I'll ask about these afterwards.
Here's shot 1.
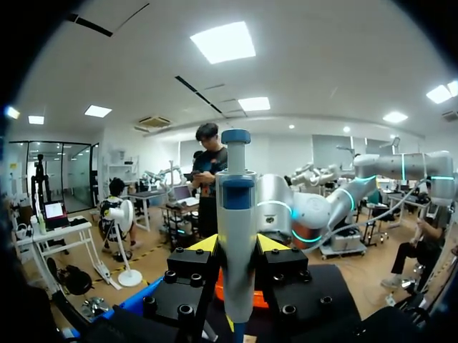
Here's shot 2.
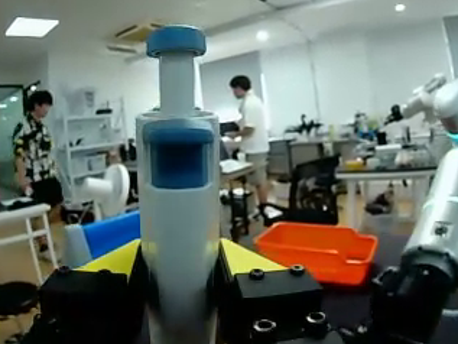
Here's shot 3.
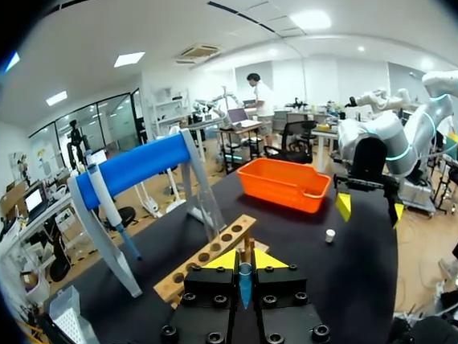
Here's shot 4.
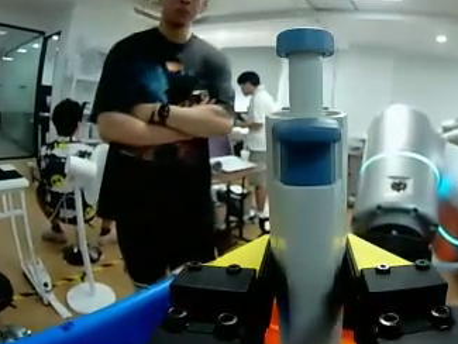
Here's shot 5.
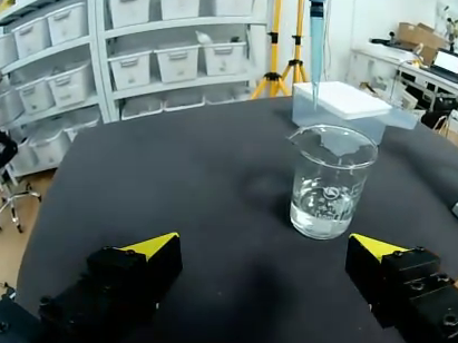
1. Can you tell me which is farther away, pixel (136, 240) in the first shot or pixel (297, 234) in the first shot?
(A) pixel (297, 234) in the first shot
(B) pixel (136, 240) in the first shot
(B) pixel (136, 240) in the first shot
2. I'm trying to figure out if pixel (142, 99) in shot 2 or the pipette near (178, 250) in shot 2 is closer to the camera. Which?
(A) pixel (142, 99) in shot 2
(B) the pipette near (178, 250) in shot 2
(B) the pipette near (178, 250) in shot 2
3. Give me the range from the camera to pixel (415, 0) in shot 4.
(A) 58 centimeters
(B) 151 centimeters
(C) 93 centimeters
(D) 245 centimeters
(D) 245 centimeters
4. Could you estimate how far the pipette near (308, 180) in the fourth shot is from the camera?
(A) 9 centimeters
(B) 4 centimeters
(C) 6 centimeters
(A) 9 centimeters
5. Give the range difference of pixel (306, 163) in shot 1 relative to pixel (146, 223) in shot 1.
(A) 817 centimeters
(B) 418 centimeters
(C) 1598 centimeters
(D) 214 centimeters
(D) 214 centimeters
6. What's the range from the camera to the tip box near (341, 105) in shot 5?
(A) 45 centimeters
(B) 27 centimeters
(B) 27 centimeters
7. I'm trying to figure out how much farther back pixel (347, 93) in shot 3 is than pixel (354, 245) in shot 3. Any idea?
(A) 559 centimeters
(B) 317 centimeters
(B) 317 centimeters
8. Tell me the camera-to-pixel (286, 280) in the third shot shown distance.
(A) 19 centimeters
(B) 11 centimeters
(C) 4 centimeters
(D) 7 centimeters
(D) 7 centimeters
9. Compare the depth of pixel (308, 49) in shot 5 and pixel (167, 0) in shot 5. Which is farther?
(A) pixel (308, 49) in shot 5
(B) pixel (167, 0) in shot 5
(A) pixel (308, 49) in shot 5
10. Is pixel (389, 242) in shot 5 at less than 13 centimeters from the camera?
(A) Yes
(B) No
(B) No
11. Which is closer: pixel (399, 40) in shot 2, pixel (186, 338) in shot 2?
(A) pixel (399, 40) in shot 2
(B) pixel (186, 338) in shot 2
(B) pixel (186, 338) in shot 2
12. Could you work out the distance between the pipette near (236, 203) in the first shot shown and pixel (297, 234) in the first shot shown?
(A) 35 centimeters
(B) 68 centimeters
(A) 35 centimeters
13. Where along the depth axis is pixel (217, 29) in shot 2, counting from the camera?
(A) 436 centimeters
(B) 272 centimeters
(A) 436 centimeters
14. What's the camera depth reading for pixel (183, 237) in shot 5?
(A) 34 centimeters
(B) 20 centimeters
(B) 20 centimeters
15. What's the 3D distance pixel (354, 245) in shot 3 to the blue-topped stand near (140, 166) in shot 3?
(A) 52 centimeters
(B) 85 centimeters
(A) 52 centimeters
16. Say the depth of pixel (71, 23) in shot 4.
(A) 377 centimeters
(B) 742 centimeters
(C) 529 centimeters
(A) 377 centimeters
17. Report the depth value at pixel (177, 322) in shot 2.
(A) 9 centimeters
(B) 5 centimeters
(A) 9 centimeters
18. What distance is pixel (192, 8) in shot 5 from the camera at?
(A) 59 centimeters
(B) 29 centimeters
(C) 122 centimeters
(C) 122 centimeters
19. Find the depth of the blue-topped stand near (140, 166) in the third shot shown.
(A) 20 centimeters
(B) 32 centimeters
(B) 32 centimeters
